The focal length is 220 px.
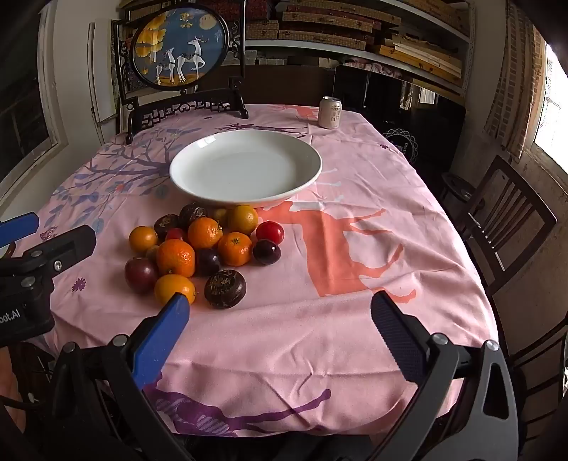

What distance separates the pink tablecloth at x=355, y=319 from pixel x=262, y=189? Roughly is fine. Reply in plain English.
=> Just about 23 cm.
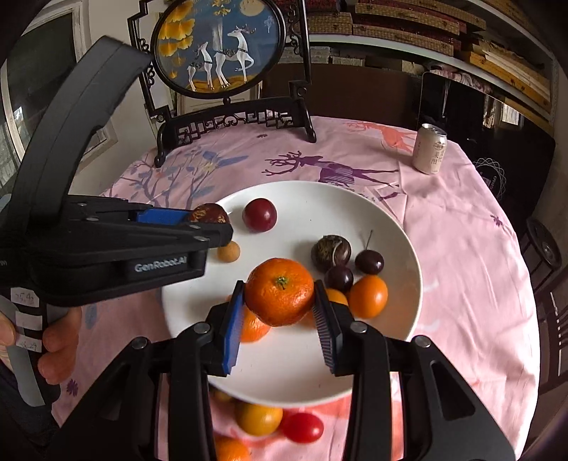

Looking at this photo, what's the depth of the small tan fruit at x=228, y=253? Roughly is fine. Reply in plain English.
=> Maybe 22 cm.
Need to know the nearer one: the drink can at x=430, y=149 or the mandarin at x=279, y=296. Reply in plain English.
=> Looks like the mandarin.
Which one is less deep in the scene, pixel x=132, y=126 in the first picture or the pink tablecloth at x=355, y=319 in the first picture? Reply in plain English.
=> the pink tablecloth at x=355, y=319 in the first picture
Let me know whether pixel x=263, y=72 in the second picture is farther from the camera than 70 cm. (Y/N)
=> N
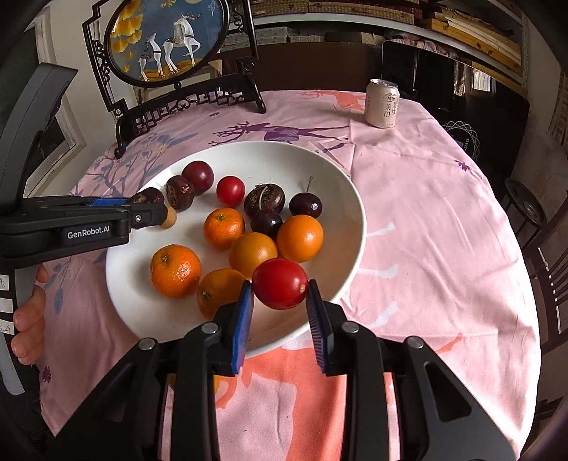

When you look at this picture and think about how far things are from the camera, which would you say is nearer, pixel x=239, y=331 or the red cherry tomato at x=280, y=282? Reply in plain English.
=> Pixel x=239, y=331 is closer to the camera.
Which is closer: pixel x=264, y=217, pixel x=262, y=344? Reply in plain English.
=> That would be pixel x=262, y=344.
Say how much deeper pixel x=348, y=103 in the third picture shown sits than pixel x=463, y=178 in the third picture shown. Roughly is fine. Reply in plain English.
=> 22 cm farther.
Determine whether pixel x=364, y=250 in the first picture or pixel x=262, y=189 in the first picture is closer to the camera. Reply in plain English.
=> It's pixel x=364, y=250 in the first picture.
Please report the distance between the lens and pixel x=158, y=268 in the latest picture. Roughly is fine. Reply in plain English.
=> That's 15 cm.
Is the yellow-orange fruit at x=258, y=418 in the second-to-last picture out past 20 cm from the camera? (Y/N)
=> N
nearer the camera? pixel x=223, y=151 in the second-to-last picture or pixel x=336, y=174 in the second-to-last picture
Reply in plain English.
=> Pixel x=336, y=174 in the second-to-last picture is closest.
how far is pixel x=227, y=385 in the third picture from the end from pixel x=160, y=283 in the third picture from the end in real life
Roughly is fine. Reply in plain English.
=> Close to 11 cm.
